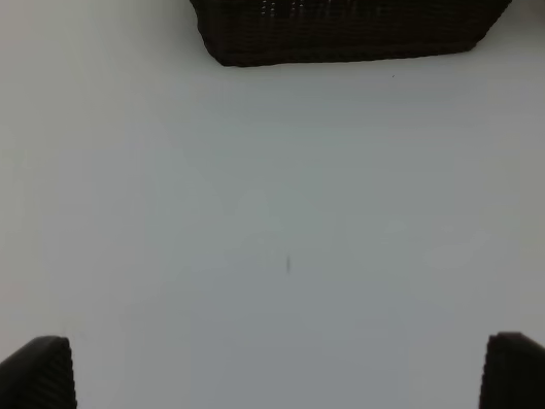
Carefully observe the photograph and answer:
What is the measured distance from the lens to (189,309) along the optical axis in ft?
1.33

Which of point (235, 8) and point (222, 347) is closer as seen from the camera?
point (222, 347)

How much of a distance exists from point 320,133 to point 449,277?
15.0cm

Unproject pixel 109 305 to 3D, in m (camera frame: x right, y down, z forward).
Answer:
(-0.105, 0.065, 0.401)

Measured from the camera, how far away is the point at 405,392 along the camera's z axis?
384 mm

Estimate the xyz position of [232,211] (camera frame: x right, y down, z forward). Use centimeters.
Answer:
(-2.9, 0.5, 44.9)

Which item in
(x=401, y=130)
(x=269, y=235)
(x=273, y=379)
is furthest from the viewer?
(x=401, y=130)

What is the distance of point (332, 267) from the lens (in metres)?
0.43

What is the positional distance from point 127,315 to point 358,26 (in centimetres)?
28.8

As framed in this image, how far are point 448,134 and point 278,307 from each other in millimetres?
209

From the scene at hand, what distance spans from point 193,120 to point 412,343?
0.779ft

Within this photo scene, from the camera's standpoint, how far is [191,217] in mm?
444

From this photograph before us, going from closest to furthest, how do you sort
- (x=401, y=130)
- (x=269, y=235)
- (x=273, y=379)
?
(x=273, y=379) → (x=269, y=235) → (x=401, y=130)

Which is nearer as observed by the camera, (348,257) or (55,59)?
(348,257)

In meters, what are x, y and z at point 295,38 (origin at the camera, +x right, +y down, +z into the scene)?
(0.018, -0.134, 0.508)

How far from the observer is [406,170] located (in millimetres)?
483

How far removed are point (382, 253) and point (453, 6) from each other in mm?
210

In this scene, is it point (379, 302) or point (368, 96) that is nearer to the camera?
point (379, 302)

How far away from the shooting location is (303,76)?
533 millimetres

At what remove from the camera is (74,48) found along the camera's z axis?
1.740 feet

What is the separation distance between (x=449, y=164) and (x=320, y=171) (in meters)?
0.10

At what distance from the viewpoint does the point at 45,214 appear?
0.44 m

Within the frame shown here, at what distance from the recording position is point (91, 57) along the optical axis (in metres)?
0.53
